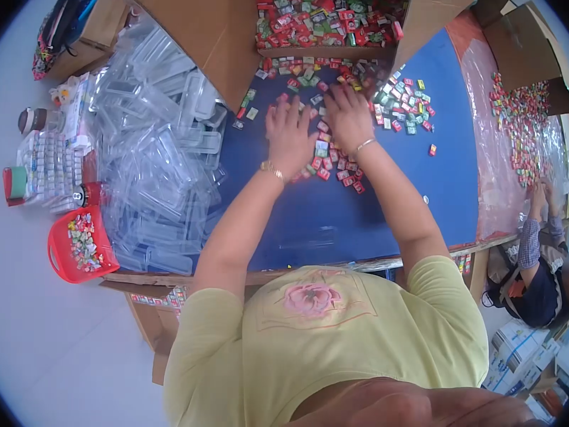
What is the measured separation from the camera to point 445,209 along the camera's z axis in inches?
18.36

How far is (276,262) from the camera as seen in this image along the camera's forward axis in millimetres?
498

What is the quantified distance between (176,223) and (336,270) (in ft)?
1.205

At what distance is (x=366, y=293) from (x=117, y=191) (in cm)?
59.8

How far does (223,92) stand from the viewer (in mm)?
296

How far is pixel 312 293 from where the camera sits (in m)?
0.283

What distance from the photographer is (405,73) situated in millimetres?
404

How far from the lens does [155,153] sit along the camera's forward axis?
1.311ft

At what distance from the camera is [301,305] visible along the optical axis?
268 mm

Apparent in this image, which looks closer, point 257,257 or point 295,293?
point 295,293

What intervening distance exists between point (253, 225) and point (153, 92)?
37.8cm

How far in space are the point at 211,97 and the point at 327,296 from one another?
1.301ft

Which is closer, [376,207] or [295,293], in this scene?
[295,293]

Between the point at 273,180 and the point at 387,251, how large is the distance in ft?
1.062

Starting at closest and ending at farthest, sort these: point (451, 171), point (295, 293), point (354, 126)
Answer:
point (295, 293) < point (354, 126) < point (451, 171)

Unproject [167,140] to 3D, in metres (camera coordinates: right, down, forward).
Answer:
(-0.246, -0.155, 0.398)

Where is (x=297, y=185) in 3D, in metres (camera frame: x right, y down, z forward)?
(0.027, -0.060, 0.464)

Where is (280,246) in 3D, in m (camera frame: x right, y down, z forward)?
(-0.009, 0.073, 0.490)

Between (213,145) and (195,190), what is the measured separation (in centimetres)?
10.4

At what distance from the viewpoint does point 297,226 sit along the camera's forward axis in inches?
18.92

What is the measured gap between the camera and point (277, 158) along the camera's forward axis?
1.298 feet

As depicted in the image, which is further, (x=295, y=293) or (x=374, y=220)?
(x=374, y=220)

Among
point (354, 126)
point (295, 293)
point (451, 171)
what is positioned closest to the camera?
point (295, 293)
